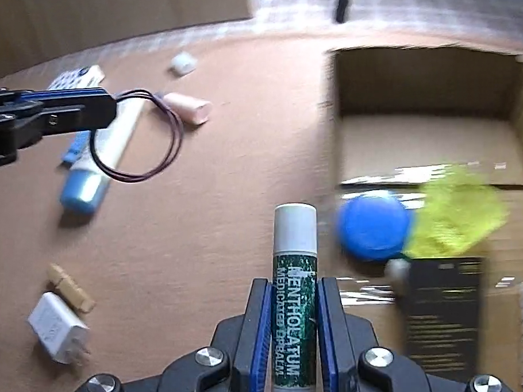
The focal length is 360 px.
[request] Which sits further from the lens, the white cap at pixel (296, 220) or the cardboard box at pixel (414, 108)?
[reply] cardboard box
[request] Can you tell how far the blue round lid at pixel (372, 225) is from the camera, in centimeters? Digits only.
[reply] 20.7
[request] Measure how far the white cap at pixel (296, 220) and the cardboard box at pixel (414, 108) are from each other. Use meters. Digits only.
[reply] 0.195
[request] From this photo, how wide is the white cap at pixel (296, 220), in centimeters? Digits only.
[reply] 1.4
